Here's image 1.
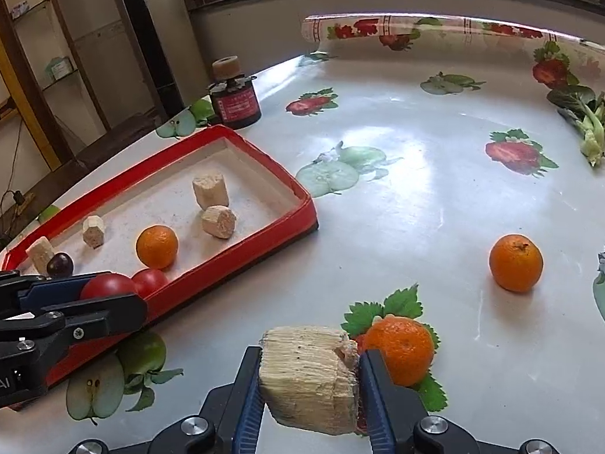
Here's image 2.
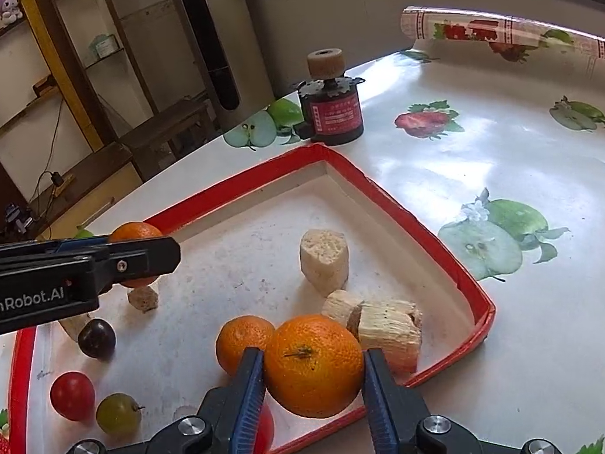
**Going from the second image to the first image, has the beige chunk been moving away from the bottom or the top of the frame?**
the top

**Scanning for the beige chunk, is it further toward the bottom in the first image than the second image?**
yes

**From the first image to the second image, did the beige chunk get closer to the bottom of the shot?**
no

